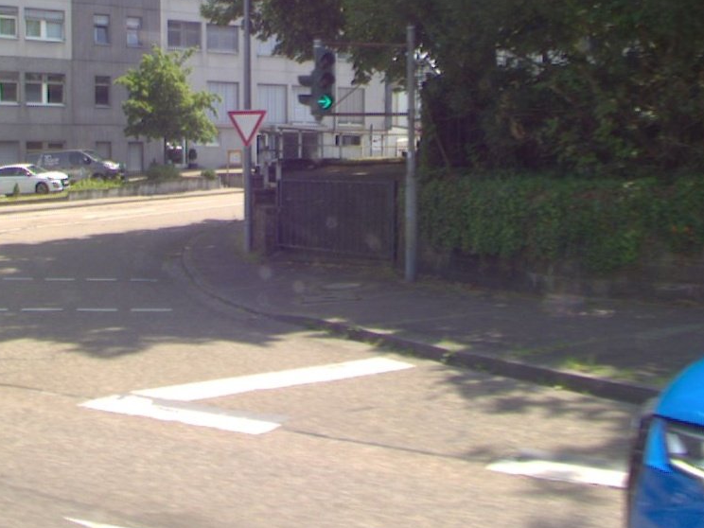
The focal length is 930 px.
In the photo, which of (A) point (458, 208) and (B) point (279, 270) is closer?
(A) point (458, 208)

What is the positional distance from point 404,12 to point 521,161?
2959mm

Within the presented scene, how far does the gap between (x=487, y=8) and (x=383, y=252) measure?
14.8 feet

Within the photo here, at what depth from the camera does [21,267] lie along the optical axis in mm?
17298

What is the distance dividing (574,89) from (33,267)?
1079cm

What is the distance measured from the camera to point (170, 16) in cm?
5279

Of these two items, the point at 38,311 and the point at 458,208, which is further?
the point at 458,208

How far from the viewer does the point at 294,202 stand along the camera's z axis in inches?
825

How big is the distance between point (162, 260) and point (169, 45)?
121ft

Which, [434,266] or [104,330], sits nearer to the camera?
[104,330]

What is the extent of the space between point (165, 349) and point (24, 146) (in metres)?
42.8

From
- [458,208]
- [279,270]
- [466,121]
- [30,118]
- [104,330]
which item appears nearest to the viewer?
[104,330]

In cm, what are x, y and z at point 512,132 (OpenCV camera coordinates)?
(208, -166, 1248)

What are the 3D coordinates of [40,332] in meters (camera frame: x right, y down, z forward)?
(-3.39, 0.72, 9.85)

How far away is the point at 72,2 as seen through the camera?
4894 centimetres

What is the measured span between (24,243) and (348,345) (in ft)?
52.2

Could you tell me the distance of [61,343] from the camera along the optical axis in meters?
9.10

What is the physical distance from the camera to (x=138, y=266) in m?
17.9

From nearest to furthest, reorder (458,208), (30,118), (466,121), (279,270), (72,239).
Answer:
(458,208) < (466,121) < (279,270) < (72,239) < (30,118)

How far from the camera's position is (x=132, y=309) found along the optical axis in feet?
38.7

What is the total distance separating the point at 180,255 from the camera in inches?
805

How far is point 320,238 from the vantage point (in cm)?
1738

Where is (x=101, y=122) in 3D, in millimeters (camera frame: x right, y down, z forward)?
(-14096, -7605, 50644)
